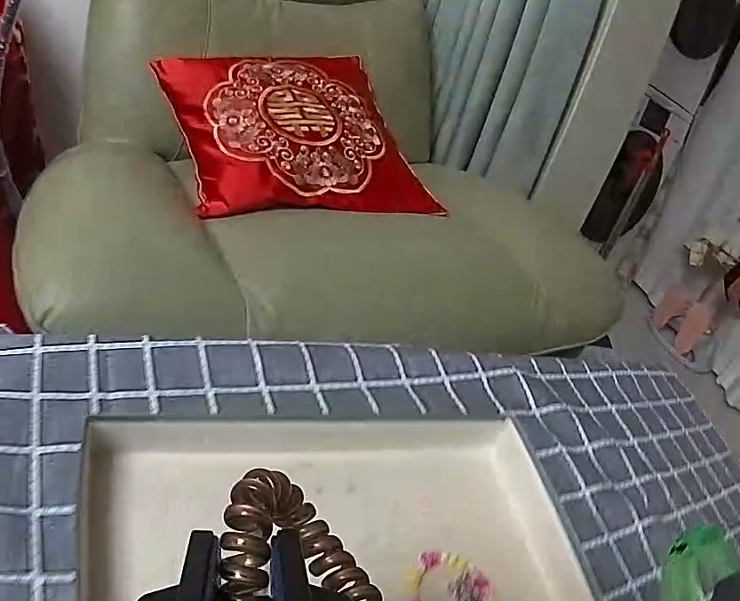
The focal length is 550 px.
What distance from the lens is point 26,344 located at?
0.326 metres

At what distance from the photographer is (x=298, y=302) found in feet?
2.100

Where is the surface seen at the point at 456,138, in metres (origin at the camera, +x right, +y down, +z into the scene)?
(0.225, -0.404, 1.323)

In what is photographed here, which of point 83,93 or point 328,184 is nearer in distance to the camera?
point 328,184

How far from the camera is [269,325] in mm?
603

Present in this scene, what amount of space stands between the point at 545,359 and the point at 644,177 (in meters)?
1.326

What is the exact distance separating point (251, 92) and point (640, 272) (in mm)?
2155

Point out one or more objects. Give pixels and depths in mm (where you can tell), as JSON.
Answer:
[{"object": "brown spiral hair tie", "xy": [247, 580]}, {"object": "red cushion", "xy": [295, 133], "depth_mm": 852}]

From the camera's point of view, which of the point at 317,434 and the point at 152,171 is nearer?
the point at 317,434

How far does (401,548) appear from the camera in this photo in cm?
30.2

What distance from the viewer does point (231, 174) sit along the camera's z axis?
791 millimetres

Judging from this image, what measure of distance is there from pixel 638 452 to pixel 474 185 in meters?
0.739

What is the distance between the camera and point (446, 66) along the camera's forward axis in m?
1.304

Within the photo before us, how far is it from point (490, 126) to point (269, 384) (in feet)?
3.443

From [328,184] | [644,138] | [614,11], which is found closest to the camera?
[328,184]

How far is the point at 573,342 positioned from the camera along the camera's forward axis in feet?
2.892

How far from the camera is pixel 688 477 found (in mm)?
478

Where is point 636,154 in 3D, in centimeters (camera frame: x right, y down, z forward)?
(87.7, -50.1, 159.9)
